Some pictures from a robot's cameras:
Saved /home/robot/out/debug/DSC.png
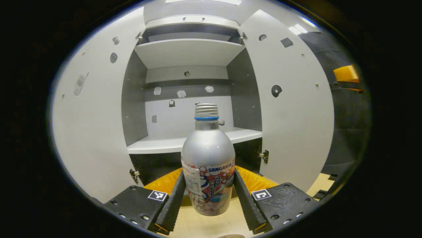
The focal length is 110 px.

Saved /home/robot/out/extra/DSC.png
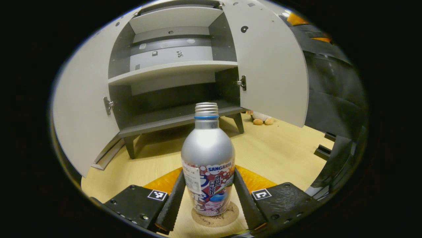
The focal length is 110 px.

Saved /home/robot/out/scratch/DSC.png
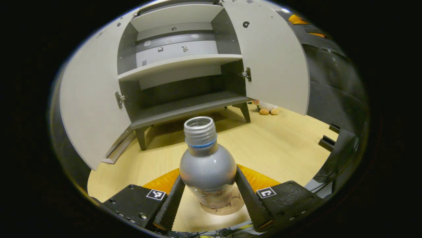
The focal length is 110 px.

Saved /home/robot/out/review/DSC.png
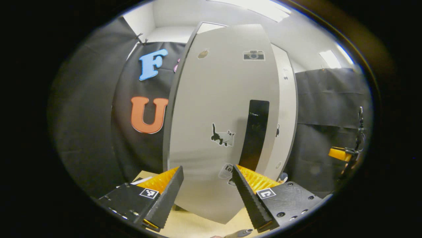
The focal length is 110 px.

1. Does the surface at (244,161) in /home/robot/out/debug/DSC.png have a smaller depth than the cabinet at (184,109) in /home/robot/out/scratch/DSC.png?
No
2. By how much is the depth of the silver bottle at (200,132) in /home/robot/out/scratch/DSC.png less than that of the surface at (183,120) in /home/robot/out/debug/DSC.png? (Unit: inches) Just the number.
17.7
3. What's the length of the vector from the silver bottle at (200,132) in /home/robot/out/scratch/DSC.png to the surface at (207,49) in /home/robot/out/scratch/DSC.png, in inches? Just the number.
25.4
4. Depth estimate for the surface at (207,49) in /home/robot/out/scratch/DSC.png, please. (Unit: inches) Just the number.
19.5
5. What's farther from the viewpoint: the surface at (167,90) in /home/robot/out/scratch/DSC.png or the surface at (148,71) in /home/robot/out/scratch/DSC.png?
surface at (167,90) in /home/robot/out/scratch/DSC.png
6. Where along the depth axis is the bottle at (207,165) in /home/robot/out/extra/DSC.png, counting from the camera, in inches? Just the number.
3.4
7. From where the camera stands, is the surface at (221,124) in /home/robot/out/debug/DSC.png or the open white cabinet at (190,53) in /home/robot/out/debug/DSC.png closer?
open white cabinet at (190,53) in /home/robot/out/debug/DSC.png
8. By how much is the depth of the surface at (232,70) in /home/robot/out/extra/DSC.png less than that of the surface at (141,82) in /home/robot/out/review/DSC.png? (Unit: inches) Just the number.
13.8
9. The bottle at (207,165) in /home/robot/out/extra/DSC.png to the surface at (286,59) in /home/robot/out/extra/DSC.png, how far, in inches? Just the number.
11.1
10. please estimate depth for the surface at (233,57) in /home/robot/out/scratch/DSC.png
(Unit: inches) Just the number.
11.7
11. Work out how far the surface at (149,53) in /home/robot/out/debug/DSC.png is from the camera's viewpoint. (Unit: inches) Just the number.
12.4
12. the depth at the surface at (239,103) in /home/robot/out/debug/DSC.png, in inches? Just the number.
20.5
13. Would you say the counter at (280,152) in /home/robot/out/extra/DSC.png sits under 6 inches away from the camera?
No
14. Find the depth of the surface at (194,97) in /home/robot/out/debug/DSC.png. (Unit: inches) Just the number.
21.4
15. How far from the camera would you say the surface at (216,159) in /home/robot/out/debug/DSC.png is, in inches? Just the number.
3.5
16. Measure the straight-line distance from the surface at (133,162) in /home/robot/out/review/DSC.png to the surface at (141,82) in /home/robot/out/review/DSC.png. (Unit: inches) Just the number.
33.0
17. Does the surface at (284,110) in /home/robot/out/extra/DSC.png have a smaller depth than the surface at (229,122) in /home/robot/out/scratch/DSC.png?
Yes
